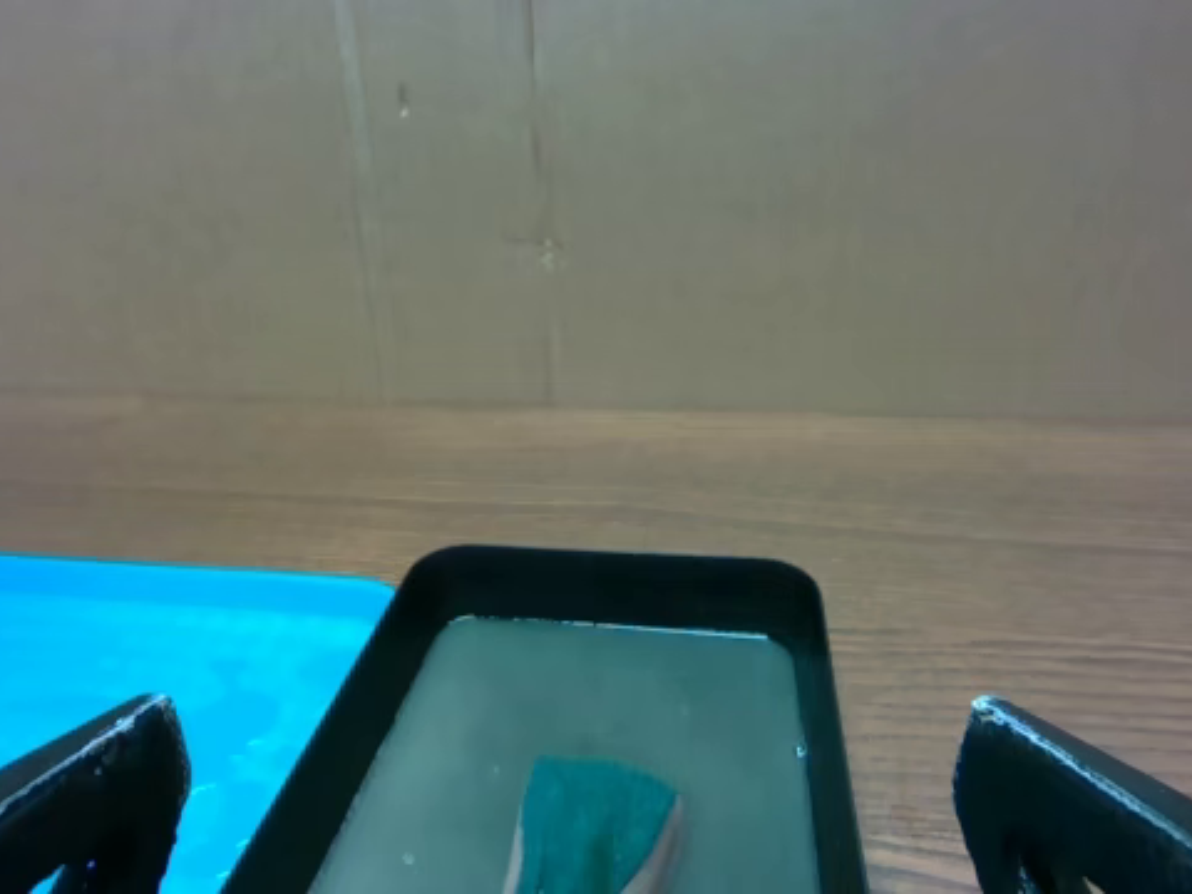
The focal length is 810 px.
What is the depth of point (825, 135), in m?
0.53
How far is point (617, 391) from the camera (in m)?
0.64
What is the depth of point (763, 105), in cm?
53.5
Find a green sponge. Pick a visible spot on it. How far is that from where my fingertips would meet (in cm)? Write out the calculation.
Where the fingertips would meet: pixel (564, 739), depth ~ 9.5 cm
Green sponge: pixel (604, 810), depth ~ 26.8 cm
Forward = object depth - fingertip depth = 26.8 - 9.5 = 17.3 cm
Right of the fingertips ~ 1.3 cm
Down from the fingertips ~ 8.8 cm
Distance = sqrt(forward**2 + right**2 + down**2) = sqrt(17.3**2 + 1.3**2 + 8.8**2) = 19.5 cm
